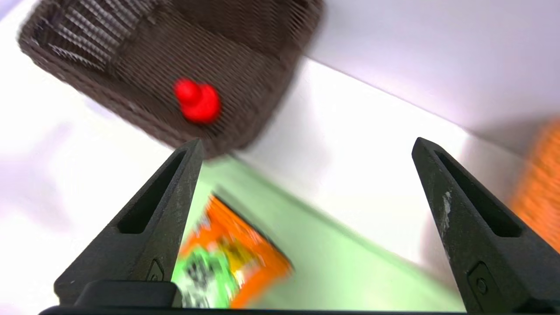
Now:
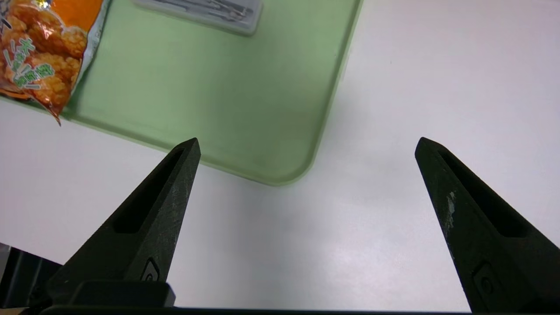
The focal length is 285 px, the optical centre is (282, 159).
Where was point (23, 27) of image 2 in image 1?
out of view
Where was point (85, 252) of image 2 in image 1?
on the gripper
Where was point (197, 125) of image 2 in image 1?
out of view
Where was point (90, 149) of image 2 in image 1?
out of view
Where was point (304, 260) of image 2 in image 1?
out of view
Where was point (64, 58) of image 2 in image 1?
out of view
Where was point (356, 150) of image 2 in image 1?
out of view
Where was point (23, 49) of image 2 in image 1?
out of view
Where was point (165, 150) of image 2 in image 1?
out of view
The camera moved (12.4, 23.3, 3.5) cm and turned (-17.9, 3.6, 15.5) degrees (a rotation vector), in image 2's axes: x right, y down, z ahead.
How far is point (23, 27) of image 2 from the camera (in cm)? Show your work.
In image 1: out of view, so can't triangulate
Depth by eye ≈ 22.8 cm
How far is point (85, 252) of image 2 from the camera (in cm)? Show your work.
In image 1: it moves with the camera, so can't triangulate
Depth by eye ≈ 6.6 cm
